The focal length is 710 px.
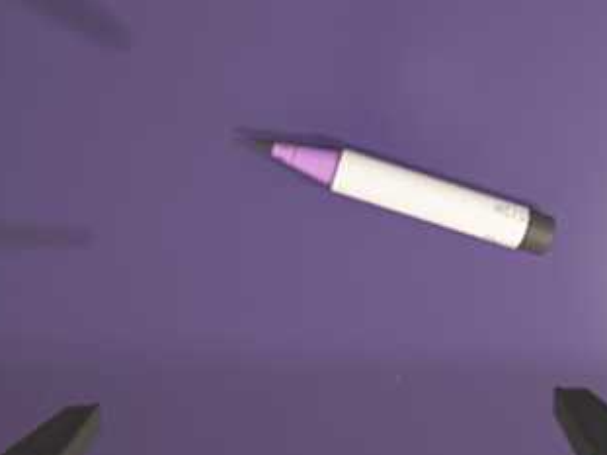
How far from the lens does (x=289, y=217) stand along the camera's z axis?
278 millimetres

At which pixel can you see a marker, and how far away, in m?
[422,196], 0.255 m

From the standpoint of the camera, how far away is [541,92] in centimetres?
25.6

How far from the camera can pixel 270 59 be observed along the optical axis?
0.263 metres

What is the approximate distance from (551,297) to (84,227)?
0.186m

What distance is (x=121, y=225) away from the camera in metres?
0.286

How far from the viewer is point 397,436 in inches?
11.75

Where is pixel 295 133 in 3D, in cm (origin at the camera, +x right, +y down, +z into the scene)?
(-0.3, -3.5, 26.9)

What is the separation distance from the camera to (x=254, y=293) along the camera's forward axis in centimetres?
28.8

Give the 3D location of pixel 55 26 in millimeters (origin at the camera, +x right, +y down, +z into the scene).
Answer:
(-88, -72, 268)

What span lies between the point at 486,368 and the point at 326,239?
0.279 ft

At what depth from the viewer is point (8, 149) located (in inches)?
11.12

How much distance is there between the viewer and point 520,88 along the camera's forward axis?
256mm
